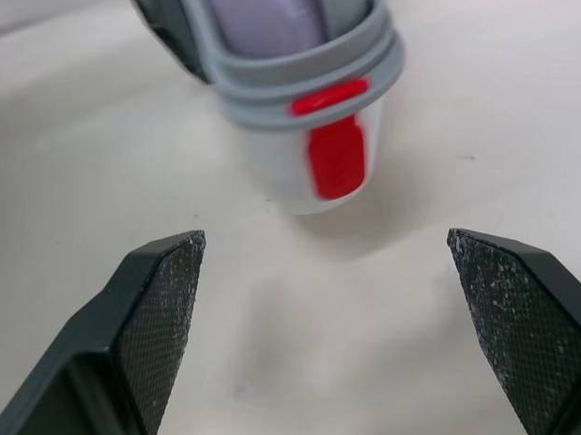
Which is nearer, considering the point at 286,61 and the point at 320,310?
the point at 286,61

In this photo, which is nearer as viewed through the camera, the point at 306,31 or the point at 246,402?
the point at 306,31

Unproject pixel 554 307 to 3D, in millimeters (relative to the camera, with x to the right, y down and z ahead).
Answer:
(46, 16, 62)

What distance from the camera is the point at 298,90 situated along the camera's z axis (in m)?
0.086

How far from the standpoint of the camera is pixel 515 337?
0.073 meters

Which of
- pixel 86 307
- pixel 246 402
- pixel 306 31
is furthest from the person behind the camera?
pixel 246 402

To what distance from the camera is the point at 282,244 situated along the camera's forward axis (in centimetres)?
15.6

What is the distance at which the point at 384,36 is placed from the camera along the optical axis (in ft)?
0.291

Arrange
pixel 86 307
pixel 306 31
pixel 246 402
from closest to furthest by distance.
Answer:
1. pixel 86 307
2. pixel 306 31
3. pixel 246 402

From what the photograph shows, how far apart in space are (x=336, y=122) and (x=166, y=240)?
0.170 feet

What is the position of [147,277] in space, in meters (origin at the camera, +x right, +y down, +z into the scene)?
(-0.027, 0.011, 0.068)

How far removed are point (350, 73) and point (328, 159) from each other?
0.026 m

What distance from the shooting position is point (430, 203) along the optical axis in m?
0.148

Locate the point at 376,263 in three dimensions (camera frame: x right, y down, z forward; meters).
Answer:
(0.034, 0.018, 0.143)

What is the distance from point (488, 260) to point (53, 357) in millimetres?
88

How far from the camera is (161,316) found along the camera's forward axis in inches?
2.84

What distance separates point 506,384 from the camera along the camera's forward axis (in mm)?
77

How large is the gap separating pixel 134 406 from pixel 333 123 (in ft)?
0.245

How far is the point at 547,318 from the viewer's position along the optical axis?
64mm

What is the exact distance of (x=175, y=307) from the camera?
3.13 inches

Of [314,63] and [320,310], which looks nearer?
[314,63]
